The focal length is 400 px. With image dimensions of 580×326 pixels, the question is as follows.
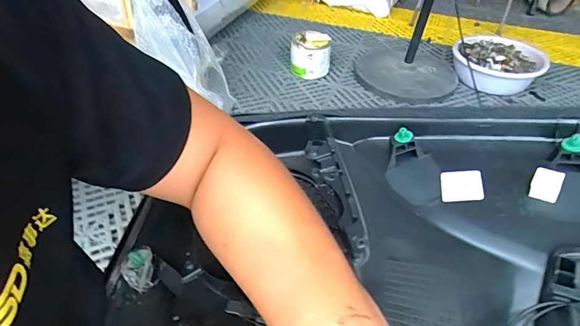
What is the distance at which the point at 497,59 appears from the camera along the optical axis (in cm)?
171.1

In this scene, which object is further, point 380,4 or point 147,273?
point 380,4

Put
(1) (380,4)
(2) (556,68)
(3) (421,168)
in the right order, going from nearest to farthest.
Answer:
(3) (421,168), (2) (556,68), (1) (380,4)

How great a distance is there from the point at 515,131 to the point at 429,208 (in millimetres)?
123

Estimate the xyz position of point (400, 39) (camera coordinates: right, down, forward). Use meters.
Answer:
(0.612, -0.684, 2.204)

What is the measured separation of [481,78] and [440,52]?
0.960 ft

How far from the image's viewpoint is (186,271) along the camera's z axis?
1.445ft

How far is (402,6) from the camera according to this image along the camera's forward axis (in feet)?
8.649

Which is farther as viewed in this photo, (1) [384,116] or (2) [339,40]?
(2) [339,40]

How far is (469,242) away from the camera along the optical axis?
1.178 ft

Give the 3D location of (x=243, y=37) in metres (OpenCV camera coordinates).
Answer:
(-0.244, -0.658, 2.078)

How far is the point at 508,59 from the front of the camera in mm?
1802

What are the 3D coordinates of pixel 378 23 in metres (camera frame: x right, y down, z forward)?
(0.536, -0.846, 2.400)

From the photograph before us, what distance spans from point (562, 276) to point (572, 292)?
1.2 centimetres

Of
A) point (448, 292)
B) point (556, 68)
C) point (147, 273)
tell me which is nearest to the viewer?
point (448, 292)

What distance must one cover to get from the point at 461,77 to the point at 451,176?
1.527 metres

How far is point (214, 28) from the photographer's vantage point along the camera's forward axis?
2.118 metres

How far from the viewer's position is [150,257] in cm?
39.2

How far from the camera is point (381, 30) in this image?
237.7cm

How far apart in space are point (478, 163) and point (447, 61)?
1.607m

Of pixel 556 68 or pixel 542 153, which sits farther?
pixel 556 68

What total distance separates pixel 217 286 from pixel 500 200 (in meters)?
0.297

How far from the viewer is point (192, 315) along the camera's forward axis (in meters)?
0.406
